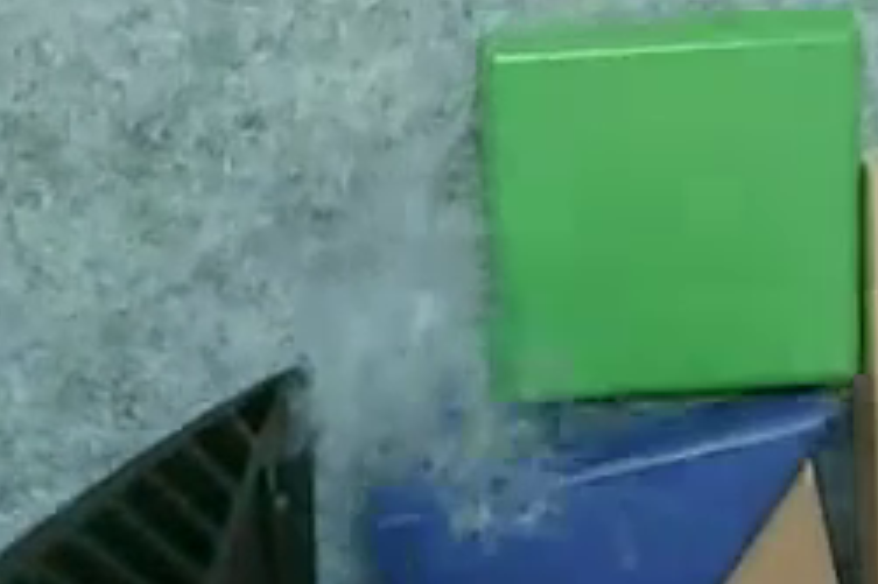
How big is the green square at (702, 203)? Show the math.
Actual span ~ 3.4 cm
Endpoints: (489, 212), (860, 198)
Span in the image = sqrt((860 - 489)**2 + (212 - 198)**2) = 371 px
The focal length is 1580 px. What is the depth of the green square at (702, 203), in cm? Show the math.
Depth = focal length * actual span / span in the image = 1580 * 3.4 / 371 = 14.5 cm
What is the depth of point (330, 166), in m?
0.16
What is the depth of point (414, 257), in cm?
16.0
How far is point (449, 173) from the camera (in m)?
0.16
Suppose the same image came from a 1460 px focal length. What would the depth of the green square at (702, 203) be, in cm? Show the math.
Depth = focal length * actual span / span in the image = 1460 * 3.4 / 371 = 13.4 cm
